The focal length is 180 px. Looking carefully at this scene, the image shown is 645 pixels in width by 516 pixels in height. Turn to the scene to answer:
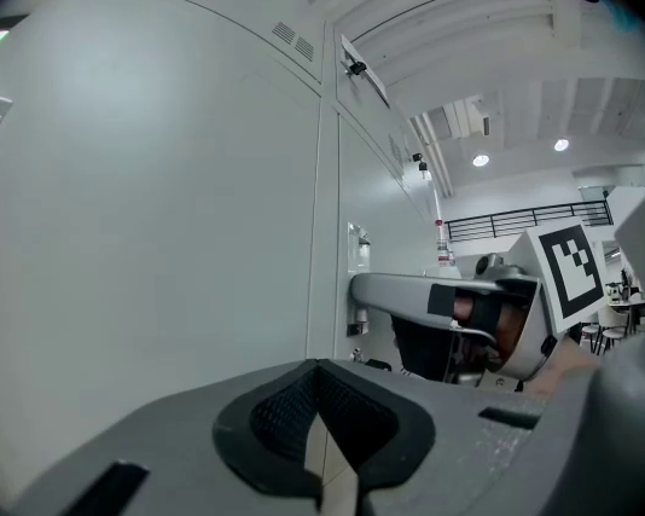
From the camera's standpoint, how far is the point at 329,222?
0.15 metres

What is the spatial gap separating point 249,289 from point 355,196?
0.15 meters

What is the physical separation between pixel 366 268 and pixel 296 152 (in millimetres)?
128

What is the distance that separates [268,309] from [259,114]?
0.439 ft

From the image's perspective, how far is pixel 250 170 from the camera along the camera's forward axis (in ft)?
0.33

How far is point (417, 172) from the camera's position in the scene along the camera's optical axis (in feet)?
1.73

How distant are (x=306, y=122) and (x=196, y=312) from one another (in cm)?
17.1

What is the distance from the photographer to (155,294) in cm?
5.8

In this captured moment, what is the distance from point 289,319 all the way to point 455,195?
292.05 inches

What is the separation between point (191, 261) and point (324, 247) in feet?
0.31

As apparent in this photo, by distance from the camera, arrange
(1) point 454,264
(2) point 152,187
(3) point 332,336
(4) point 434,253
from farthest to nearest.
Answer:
1. (1) point 454,264
2. (4) point 434,253
3. (3) point 332,336
4. (2) point 152,187

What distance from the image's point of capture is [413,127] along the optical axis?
3576mm

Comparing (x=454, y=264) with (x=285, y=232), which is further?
(x=454, y=264)

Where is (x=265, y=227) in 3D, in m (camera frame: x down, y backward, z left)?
(-0.018, -0.104, 0.034)

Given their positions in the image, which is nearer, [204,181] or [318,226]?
[204,181]

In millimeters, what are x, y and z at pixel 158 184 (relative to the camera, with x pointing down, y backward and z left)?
(-35, -62, 73)

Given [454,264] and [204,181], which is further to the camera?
[454,264]

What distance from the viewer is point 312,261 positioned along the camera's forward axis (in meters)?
0.13

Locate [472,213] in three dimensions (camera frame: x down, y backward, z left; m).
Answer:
(-1.525, -5.020, -4.901)

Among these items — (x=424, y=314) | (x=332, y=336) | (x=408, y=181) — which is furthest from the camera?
(x=408, y=181)

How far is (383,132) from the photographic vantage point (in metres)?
0.32

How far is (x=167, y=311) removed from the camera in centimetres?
6.0

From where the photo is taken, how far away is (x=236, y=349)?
0.263 ft
